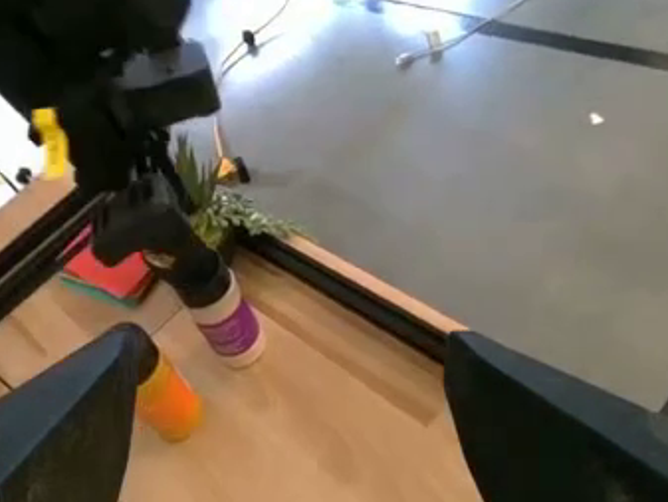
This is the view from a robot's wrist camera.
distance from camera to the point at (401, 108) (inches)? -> about 81.1 inches
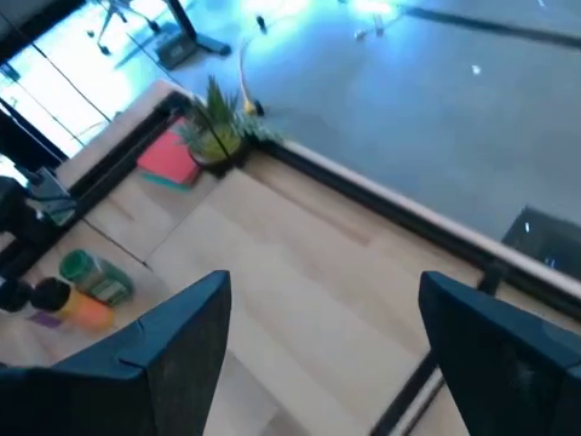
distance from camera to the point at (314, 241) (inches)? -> about 19.8 inches
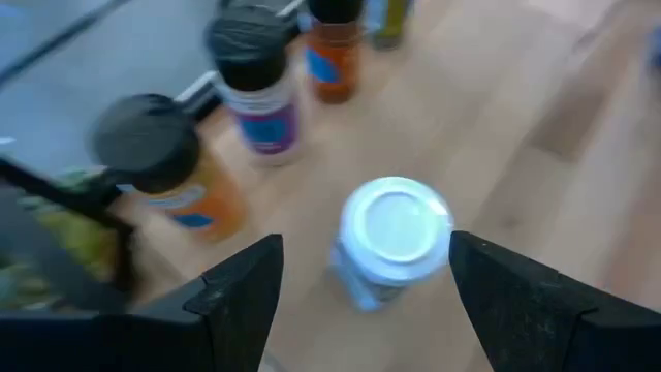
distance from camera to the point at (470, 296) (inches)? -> about 3.6 inches
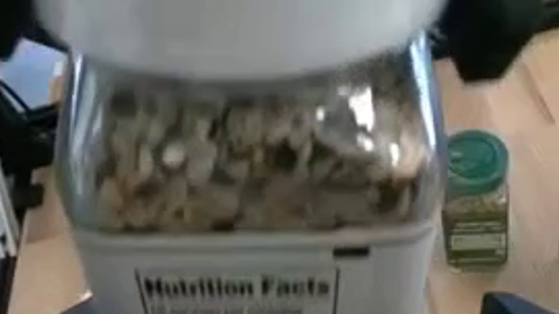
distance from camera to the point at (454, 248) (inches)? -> about 18.4 inches
